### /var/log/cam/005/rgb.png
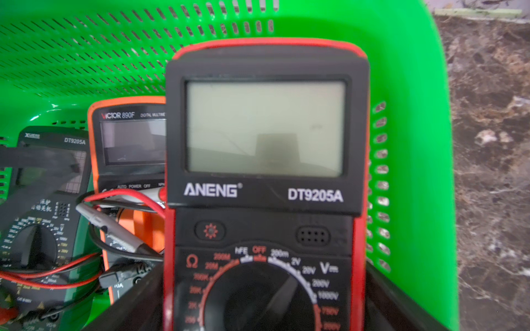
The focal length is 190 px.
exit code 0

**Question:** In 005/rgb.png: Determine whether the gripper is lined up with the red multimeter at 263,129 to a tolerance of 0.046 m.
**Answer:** no

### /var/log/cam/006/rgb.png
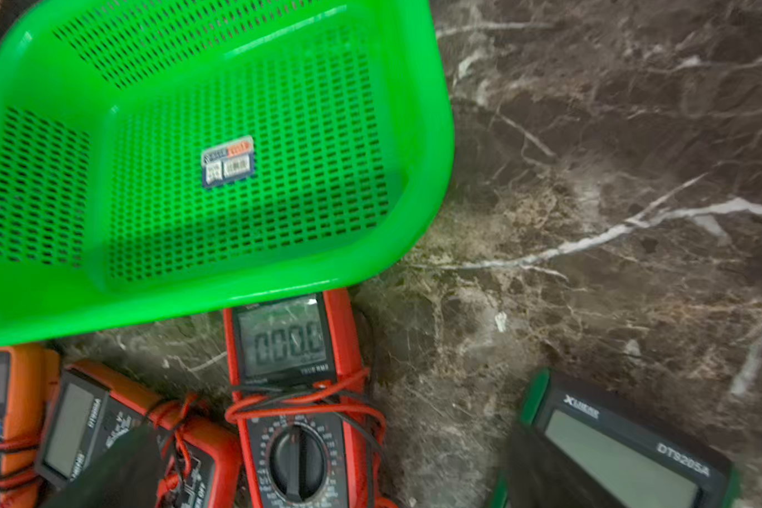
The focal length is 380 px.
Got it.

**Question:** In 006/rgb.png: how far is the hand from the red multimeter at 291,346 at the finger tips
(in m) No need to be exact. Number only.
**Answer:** 0.13

